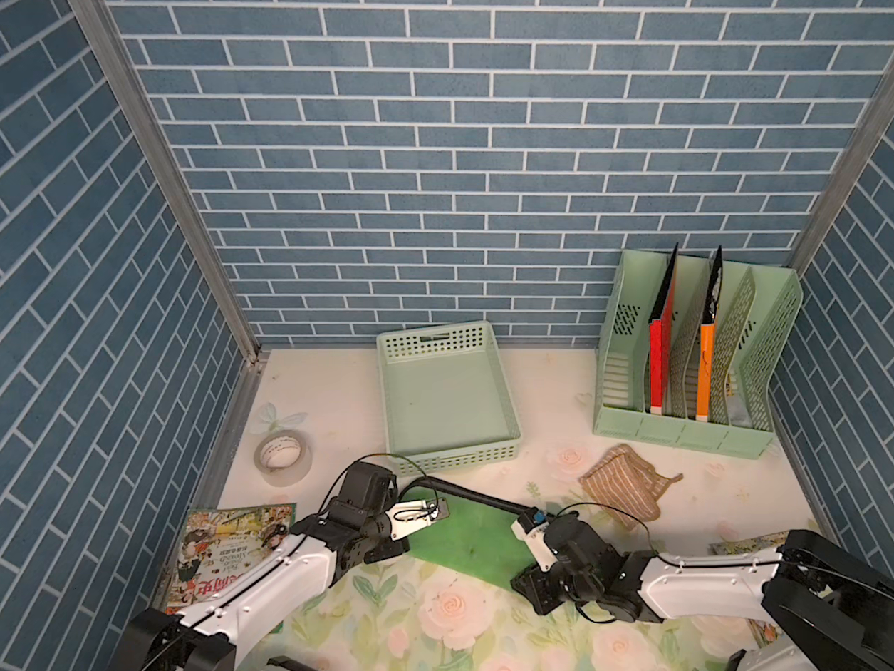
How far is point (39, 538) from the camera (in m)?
0.666
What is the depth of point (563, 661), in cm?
81.0
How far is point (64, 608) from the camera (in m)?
0.703
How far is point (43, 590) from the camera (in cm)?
67.1
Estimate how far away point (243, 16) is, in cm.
76.2
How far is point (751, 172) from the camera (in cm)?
94.8
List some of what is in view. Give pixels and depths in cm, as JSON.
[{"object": "green file organizer", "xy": [700, 343], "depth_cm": 86.7}, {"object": "orange folder", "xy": [708, 326], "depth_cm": 84.7}, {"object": "green plastic basket", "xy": [447, 404], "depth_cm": 112.7}, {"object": "red folder", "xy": [659, 336], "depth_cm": 88.8}, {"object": "roll of clear tape", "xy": [284, 458], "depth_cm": 103.0}]
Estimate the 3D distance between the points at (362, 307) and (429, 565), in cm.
59.5
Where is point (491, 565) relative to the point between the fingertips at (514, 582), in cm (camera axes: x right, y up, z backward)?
-3.9, 2.3, -1.2
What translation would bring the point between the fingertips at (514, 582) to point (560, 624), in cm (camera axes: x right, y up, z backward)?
7.1, -5.5, 3.5
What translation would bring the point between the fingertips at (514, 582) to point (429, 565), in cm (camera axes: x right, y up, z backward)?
-14.4, 2.0, -2.1
